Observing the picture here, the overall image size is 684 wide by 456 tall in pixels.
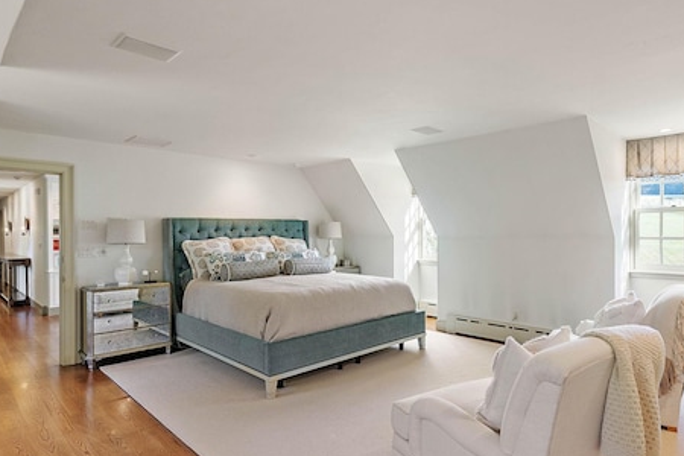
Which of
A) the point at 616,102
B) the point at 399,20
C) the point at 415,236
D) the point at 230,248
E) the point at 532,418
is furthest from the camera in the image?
the point at 415,236

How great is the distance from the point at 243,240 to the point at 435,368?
9.48 ft

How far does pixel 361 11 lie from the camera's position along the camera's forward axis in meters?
2.10

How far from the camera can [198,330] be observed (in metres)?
4.71

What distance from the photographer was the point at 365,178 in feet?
20.9

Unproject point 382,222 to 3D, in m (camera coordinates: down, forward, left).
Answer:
(-0.08, 6.79, -0.63)

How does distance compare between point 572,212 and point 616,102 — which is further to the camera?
point 572,212

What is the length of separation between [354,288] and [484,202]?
197cm

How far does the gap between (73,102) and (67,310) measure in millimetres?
2318

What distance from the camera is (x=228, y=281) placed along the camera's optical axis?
4975mm

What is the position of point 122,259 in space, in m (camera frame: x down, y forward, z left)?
(0.35, 5.17, 2.46)

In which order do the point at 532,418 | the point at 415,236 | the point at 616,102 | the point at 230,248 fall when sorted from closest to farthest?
the point at 532,418
the point at 616,102
the point at 230,248
the point at 415,236

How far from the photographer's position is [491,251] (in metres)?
5.53

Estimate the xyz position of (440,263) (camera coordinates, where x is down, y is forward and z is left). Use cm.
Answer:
(49, 610, -136)

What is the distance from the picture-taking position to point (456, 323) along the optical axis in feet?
19.2

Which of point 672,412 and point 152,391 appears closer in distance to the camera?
point 672,412

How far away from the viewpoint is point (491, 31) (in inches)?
90.0

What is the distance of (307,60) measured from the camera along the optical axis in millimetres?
2725

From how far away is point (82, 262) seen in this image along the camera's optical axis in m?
4.97

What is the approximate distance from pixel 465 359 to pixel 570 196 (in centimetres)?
204

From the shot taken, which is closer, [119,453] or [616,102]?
[119,453]

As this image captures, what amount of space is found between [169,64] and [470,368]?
12.1ft

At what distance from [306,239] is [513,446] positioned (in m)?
5.32
